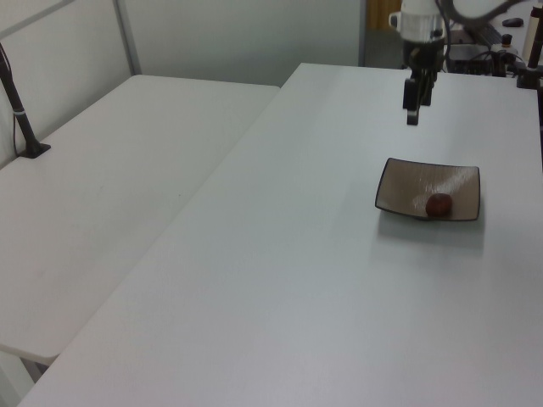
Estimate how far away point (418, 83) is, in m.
0.974
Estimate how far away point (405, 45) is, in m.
0.987
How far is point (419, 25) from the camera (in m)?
0.933
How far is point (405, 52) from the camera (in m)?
0.990
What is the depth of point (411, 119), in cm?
103.3
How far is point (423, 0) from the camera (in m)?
0.908
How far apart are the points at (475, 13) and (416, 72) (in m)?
0.194
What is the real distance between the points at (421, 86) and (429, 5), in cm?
15.7
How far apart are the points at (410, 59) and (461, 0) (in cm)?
19.0
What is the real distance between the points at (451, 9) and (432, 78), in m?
0.221
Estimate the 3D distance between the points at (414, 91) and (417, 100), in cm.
1.9
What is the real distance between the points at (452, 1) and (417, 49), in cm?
16.1
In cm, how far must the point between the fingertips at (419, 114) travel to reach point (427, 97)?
4.7
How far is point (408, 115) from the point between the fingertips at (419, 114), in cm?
6.3
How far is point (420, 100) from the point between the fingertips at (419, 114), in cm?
7.2
